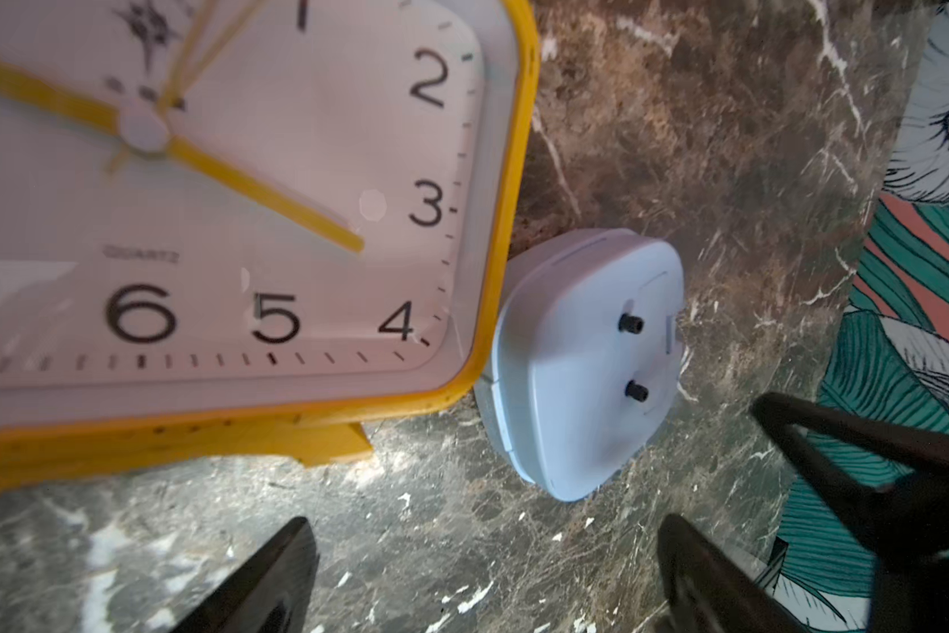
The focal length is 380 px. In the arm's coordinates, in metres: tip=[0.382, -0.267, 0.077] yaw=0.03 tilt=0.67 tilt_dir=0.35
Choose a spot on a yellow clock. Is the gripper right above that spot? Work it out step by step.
Yellow clock: pixel (213, 195)
Spot straight below the gripper: (388, 432)
Gap right in the image ~ -0.042 m
Gap up in the image ~ 0.076 m
Image right, in the arm's axes = (cos(yaw), sin(yaw)) = (cos(0.03), sin(0.03)) = (1.000, 0.030)
Image up, in the arm's axes = (-sin(yaw), cos(yaw)) = (-0.030, 1.000)
Move = gap right * image right + gap up * image up = -0.042 * (1.000, 0.030) + 0.076 * (-0.030, 1.000) = (-0.044, 0.075) m
Target = tip + move = (0.382, -0.267) + (-0.044, 0.075) = (0.338, -0.192) m
Length of the move = sqrt((-0.044)**2 + 0.075**2) = 0.087 m
Lined up (within 0.02 m)? 0.087 >= 0.02, so no
